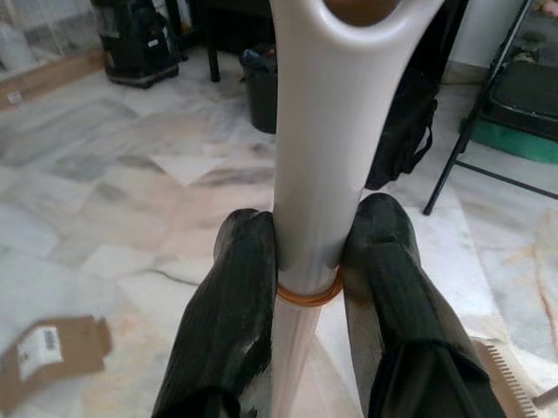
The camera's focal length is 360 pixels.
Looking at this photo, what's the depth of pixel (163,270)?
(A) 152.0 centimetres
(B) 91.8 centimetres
B
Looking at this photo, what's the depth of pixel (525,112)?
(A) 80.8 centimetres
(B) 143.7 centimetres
A
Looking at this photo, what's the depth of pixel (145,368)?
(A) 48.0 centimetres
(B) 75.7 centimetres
B
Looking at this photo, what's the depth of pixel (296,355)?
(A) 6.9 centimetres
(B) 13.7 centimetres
B
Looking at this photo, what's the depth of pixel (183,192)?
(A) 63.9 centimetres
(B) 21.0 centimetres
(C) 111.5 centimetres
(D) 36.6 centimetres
C
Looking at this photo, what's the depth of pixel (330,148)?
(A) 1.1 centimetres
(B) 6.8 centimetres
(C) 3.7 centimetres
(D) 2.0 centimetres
B
